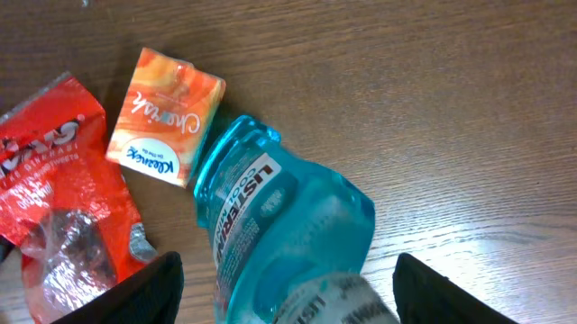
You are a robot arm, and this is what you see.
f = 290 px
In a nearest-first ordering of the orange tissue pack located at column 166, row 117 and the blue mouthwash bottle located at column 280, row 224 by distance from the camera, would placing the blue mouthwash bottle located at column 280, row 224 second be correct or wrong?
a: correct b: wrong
b
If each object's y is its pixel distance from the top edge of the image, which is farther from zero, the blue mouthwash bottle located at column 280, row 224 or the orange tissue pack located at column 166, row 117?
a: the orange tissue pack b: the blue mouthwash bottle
b
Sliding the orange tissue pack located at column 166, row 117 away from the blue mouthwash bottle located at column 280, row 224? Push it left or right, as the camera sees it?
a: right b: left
b
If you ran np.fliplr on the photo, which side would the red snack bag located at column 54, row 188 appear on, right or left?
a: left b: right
b
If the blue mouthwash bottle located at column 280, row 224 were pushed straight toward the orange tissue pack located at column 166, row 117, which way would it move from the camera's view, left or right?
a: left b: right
a
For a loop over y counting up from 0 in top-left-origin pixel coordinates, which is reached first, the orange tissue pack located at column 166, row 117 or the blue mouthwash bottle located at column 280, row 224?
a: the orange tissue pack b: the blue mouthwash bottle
a
